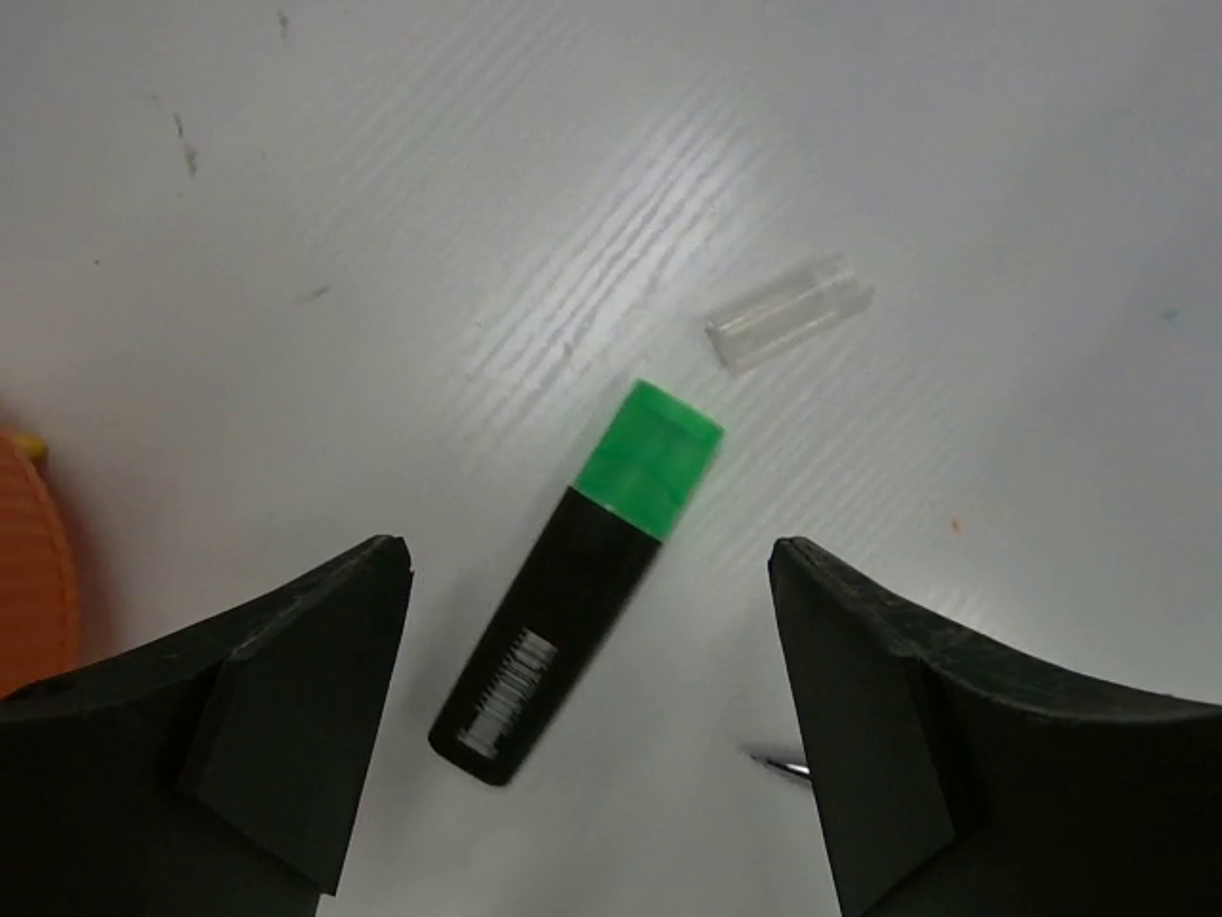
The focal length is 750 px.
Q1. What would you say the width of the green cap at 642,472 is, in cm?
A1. 2.5 centimeters

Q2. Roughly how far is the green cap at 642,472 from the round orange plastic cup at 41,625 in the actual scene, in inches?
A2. 5.4 inches

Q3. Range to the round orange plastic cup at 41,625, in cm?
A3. 16.3 centimeters

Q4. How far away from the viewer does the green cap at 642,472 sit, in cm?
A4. 18.0 centimeters

